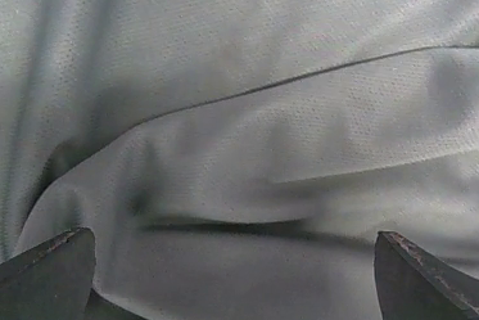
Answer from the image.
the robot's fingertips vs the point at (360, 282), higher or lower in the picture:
Higher.
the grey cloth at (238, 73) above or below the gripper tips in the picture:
Above.
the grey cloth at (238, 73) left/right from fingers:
Right: 0.1 centimeters.
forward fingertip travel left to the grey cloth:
5.3 centimeters.
